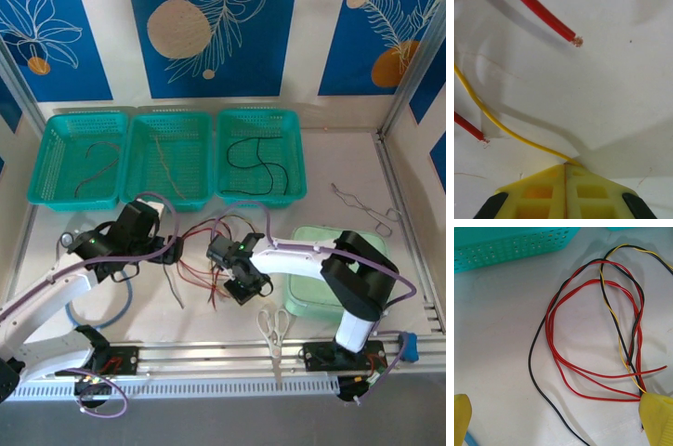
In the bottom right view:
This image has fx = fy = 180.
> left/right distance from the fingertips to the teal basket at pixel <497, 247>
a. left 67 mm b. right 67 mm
a.
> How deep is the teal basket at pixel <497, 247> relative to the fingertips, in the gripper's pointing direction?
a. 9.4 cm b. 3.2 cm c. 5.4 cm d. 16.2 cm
d.
